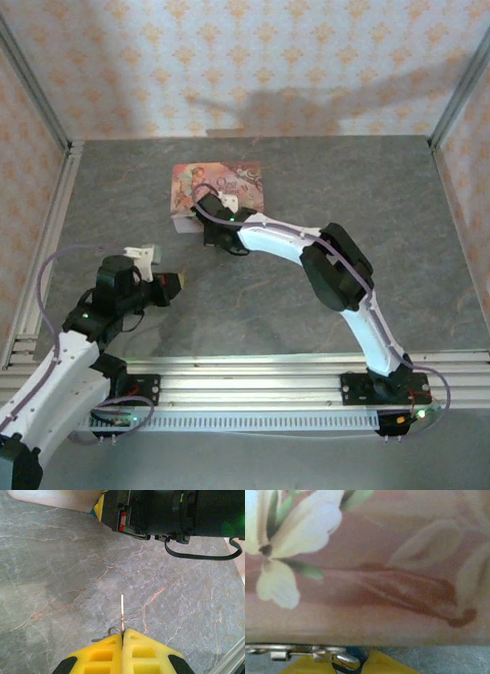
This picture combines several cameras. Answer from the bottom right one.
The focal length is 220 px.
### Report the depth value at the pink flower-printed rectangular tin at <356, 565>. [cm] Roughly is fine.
5cm

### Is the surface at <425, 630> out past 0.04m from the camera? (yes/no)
yes

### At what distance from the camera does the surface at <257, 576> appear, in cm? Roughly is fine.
5cm

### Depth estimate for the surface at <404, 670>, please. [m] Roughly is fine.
0.07m

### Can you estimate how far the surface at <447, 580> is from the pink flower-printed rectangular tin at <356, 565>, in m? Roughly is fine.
0.02m

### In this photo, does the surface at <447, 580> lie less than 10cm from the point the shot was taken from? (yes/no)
yes

